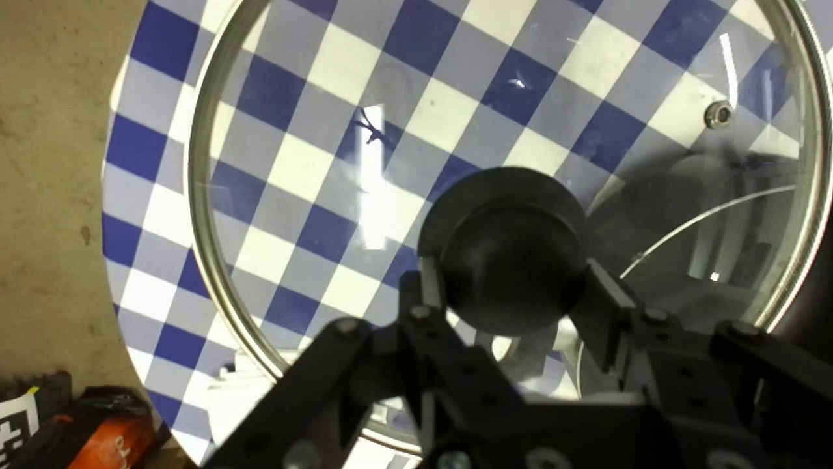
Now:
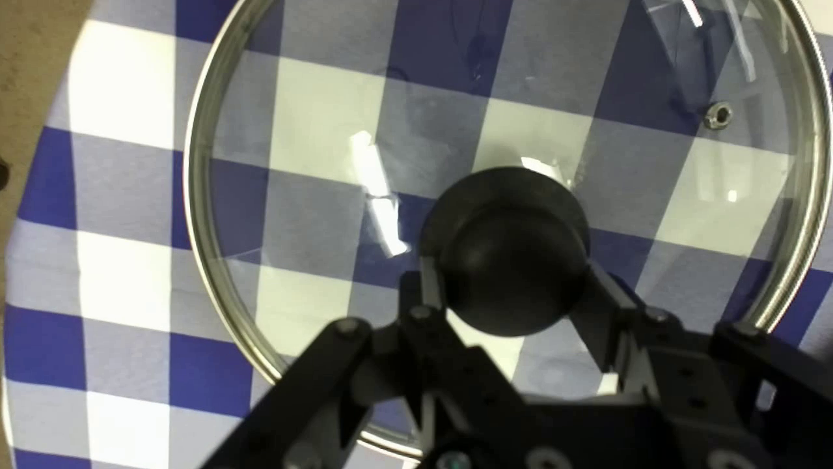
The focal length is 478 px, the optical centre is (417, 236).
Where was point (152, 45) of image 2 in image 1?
out of view
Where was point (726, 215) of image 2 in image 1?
[604, 74]
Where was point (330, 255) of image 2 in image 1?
[379, 35]
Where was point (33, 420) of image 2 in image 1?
[144, 100]
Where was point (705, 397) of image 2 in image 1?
on the gripper
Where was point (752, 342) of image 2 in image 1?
on the gripper
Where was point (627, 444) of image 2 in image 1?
on the gripper
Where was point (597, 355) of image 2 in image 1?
on the gripper
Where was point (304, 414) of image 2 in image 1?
on the gripper
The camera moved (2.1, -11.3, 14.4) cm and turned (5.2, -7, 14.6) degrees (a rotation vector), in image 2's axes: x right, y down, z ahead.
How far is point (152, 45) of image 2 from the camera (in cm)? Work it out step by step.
Same point in image 1: out of view, so can't triangulate
Depth by eye: about 18.0 cm
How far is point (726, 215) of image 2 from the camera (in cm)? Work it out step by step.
Same point in image 1: (604, 74)
Lens distortion: small
Without the rotation = (604, 74) rotated by (-5.2, 7, -14.6) degrees = (624, 64)
Disparity in y = 64 - 215 = -151 px
Pixels from centre = 64 - 236 = -172 px
Depth = (focal length * move down - pixels from centre * move ahead) / disparity = (478 * (-11.3) - (-172) * 14.4) / (-151) = (-5401.4 - (-2476.8)) / (-151) = -2924.6 / (-151) = 19.4 cm
